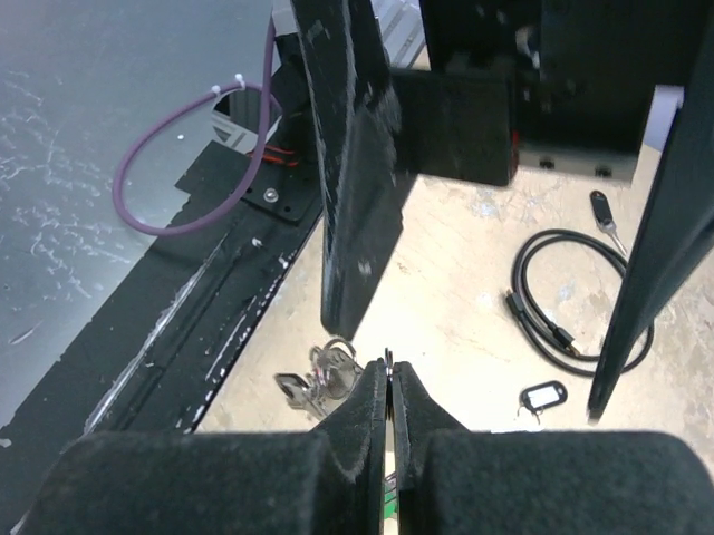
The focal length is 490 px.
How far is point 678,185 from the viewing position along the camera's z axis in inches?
4.12

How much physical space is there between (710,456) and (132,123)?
64.0cm

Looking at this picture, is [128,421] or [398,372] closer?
[398,372]

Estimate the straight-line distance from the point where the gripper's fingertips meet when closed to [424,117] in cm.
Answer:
8.6

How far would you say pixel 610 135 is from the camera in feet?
0.499

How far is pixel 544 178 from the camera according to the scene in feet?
1.834

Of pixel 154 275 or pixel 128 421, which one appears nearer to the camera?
pixel 128 421

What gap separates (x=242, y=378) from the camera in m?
0.396

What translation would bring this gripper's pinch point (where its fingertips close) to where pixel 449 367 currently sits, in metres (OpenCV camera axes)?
(0.072, 0.061, 0.281)

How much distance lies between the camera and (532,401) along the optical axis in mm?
421

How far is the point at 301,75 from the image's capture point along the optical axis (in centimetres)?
39.1

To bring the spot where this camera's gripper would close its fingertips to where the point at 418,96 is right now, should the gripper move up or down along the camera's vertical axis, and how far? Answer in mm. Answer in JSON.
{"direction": "up", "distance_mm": 87}

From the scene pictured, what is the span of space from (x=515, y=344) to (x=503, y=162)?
0.316 m

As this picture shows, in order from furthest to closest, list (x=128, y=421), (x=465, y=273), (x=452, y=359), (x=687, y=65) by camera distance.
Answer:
(x=465, y=273)
(x=452, y=359)
(x=128, y=421)
(x=687, y=65)

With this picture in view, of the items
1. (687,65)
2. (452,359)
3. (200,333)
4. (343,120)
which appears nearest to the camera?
(687,65)

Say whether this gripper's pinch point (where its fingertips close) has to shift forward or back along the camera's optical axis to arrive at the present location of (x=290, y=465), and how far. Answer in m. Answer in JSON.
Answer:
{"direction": "back", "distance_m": 0.114}

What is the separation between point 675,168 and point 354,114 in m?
0.087

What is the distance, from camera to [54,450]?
0.346m

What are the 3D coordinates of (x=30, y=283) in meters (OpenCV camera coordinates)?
(-0.254, 0.013, 0.397)

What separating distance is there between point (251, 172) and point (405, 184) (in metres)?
0.307

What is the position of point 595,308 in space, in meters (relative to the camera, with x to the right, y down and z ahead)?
(0.248, 0.042, 0.484)

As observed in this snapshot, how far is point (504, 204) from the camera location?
530 millimetres

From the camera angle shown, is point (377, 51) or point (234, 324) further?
point (234, 324)

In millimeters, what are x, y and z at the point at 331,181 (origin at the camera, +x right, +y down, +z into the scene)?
(-8, -27, 153)

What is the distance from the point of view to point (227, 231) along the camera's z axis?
0.448 m

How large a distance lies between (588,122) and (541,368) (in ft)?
1.111

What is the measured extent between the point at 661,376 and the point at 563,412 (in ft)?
0.410
